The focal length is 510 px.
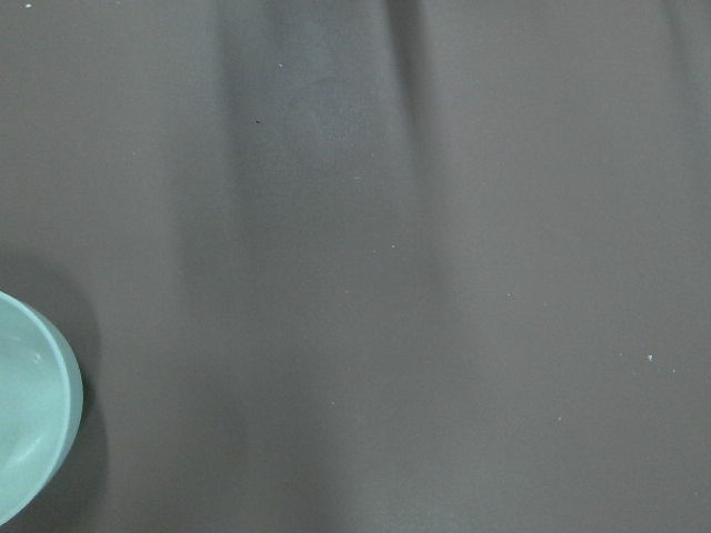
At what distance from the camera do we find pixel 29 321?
29.5 centimetres

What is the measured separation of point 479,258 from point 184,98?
0.227 metres

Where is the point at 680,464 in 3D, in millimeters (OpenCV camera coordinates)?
(206, 128, 326)

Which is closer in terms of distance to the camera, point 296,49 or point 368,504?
point 368,504

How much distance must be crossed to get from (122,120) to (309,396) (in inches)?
8.82

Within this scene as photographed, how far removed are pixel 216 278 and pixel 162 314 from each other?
0.134 feet

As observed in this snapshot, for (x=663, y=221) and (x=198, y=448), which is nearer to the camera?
(x=198, y=448)

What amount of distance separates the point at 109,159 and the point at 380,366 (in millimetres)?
227

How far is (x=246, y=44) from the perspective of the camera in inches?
14.09

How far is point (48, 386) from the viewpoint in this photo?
318mm

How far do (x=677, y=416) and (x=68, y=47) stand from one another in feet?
1.566

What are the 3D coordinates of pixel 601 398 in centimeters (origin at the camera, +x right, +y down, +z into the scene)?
(15.8, 8.6, 33.1)

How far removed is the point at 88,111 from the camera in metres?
0.348

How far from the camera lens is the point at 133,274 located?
1.097ft

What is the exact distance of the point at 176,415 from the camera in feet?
1.059

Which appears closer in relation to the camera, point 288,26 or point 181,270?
point 181,270

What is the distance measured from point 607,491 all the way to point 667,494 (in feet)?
0.127

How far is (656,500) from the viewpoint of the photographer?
323 mm

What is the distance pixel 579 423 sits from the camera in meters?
0.328

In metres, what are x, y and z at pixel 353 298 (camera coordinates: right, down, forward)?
(-0.002, 0.022, 0.336)

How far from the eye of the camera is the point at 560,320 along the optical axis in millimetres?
337
